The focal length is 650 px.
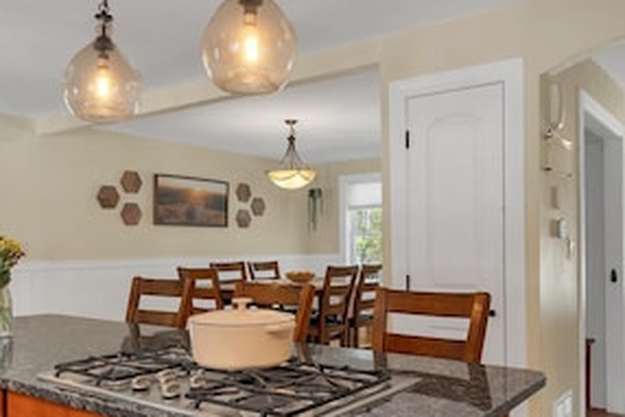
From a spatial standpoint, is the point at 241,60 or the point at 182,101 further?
the point at 182,101

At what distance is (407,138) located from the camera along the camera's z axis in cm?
345

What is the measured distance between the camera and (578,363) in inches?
142

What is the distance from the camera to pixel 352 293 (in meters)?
4.66

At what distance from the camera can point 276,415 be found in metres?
1.15

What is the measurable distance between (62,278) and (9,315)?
12.8ft

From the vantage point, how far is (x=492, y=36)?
3.28 meters

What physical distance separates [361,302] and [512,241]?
69.1 inches

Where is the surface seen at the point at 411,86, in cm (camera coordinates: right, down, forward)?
(51, -61, 348)

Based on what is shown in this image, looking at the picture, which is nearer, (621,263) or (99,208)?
(621,263)

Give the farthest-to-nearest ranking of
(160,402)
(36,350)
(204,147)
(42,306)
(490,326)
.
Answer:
1. (204,147)
2. (42,306)
3. (490,326)
4. (36,350)
5. (160,402)

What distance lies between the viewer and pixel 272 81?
198cm

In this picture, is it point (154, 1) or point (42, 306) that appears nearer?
point (154, 1)

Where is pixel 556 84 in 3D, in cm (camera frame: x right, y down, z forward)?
(118, -58, 331)

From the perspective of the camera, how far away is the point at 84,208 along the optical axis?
20.4 ft

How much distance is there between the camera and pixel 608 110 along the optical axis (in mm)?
4443

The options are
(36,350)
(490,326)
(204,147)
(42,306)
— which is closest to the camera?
(36,350)

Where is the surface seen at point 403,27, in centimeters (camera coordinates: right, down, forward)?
(46, -90, 351)

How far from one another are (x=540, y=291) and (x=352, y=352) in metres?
1.39

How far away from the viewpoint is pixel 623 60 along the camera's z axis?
13.6ft

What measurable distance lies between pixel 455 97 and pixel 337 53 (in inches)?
32.3

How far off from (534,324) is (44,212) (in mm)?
4458

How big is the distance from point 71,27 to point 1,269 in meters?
1.70
